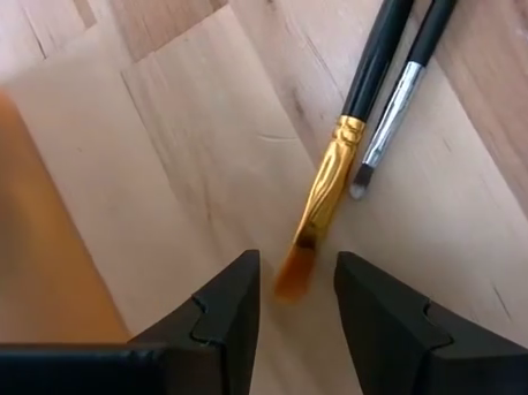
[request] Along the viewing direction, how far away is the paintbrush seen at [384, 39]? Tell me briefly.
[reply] 10.0 centimetres or so.
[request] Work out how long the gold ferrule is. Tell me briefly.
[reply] It's about 3.9 centimetres long.
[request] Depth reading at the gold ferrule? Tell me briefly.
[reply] The gold ferrule sits about 10.6 centimetres away.
